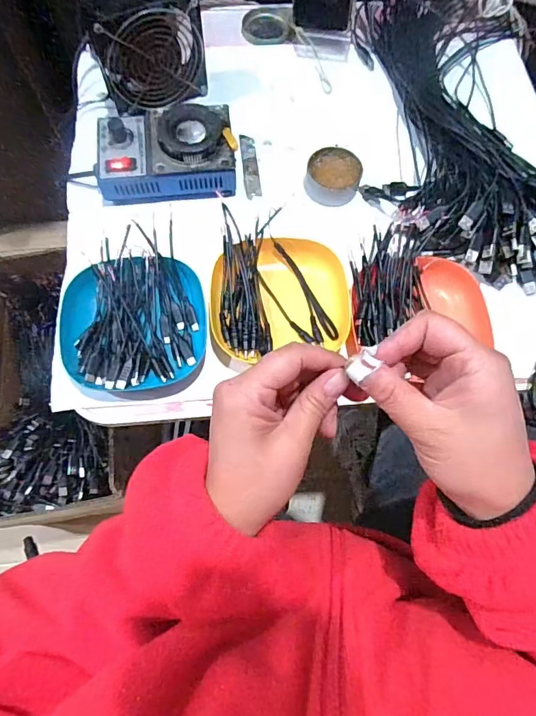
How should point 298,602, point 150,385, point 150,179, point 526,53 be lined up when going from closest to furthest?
point 298,602 < point 150,385 < point 150,179 < point 526,53

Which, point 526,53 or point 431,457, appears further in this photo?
point 526,53

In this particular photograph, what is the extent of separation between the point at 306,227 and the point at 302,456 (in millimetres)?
301

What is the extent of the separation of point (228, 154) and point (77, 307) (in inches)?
9.05

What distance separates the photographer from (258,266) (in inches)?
19.40

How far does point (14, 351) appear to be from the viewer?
0.832 metres

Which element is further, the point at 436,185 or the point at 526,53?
the point at 526,53

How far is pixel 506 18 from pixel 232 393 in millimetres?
701

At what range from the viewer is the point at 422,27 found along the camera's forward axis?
1.993 ft

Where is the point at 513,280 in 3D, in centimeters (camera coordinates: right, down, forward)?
(27.0, -8.4, 49.5)

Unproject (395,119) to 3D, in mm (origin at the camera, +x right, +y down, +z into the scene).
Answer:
(162, -302, 571)

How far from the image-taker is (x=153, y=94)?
0.540 meters

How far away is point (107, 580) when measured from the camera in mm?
272

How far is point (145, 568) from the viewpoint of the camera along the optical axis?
260mm

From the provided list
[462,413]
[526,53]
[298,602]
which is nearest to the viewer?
[462,413]

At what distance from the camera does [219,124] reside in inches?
19.25

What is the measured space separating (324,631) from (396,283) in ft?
1.060

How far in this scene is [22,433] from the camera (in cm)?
70.9

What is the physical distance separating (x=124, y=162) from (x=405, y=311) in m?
0.339

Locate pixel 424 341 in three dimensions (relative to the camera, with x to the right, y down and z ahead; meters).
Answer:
(0.089, -0.009, 0.256)

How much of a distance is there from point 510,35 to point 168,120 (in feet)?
1.646

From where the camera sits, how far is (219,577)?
0.810 ft

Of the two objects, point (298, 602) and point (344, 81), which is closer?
point (298, 602)
